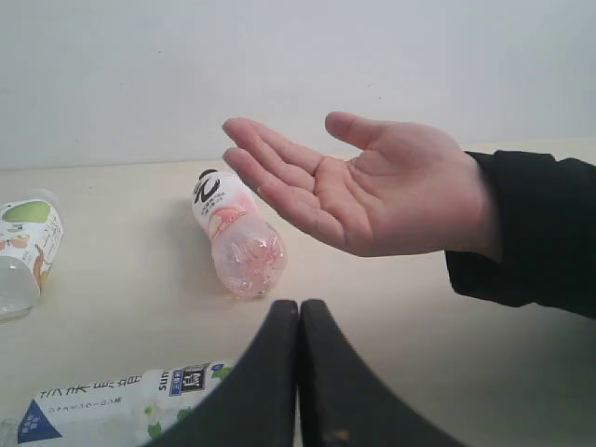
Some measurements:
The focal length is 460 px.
[request] In this image, how far are the gripper's fingertips from the dark sleeve, in inches?
[reply] 6.4 in in a straight line.
